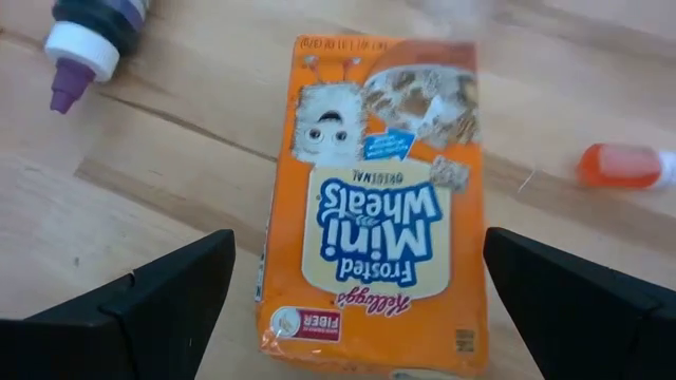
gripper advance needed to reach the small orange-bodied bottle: 5 cm.
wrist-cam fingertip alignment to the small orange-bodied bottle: Right 11 cm / up 1 cm.
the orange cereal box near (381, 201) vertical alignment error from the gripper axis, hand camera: Up 1 cm.
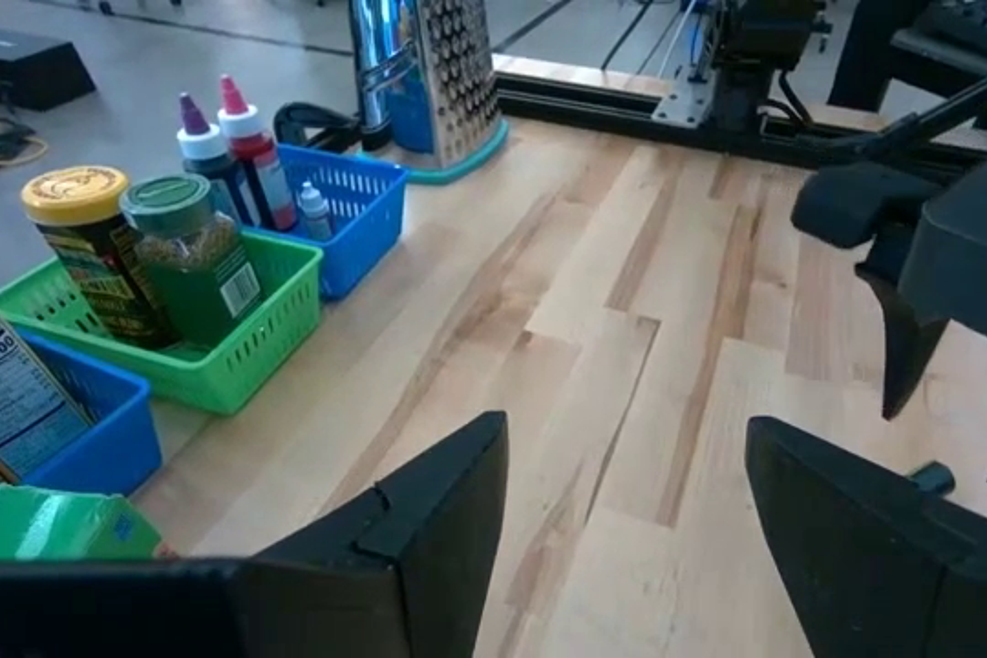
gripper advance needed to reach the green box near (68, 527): 4 cm.
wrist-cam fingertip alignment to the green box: Left 15 cm / down 5 cm.
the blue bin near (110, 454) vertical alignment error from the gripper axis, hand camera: Down 9 cm.
